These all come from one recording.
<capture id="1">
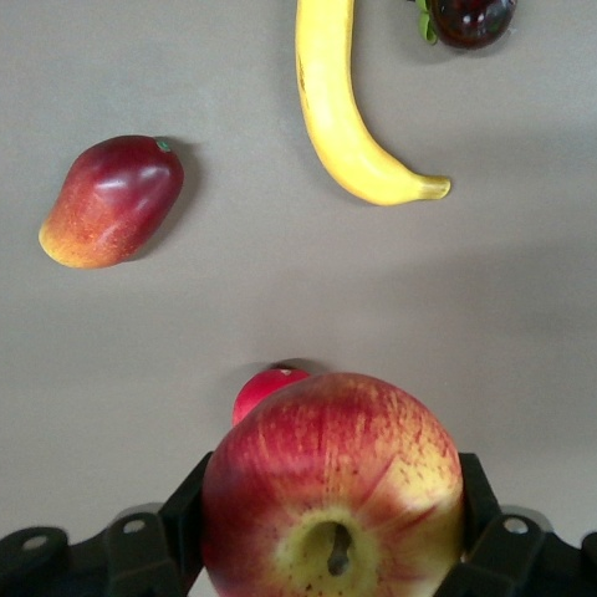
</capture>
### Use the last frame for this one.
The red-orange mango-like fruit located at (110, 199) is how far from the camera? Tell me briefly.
Depth: 32.4 centimeters.

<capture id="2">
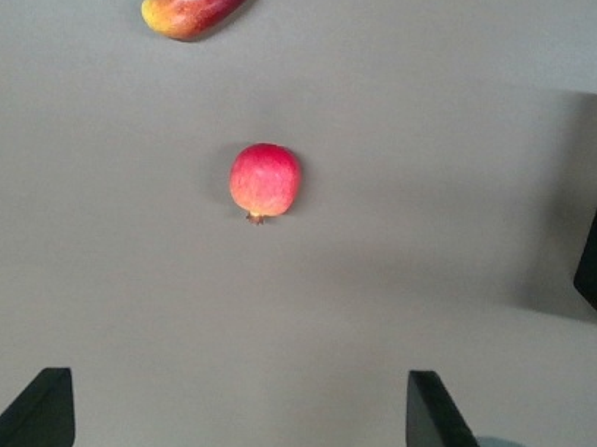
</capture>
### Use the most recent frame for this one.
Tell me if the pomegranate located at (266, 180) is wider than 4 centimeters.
Yes.

